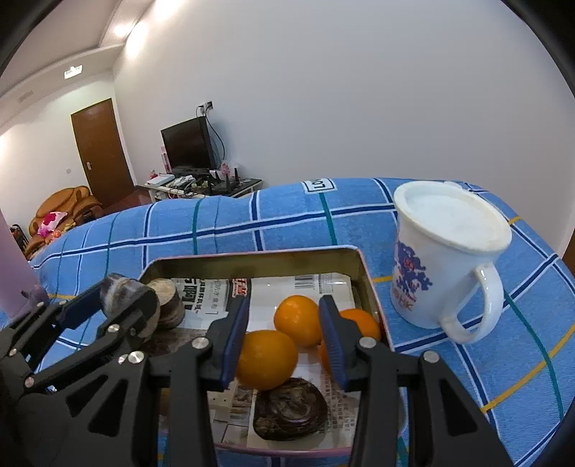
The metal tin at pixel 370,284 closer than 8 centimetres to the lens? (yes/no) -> No.
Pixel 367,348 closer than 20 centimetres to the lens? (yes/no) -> Yes.
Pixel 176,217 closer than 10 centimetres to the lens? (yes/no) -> No.
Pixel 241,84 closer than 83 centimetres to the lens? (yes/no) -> No.
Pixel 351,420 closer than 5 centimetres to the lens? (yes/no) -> No.
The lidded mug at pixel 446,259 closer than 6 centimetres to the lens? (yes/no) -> No.
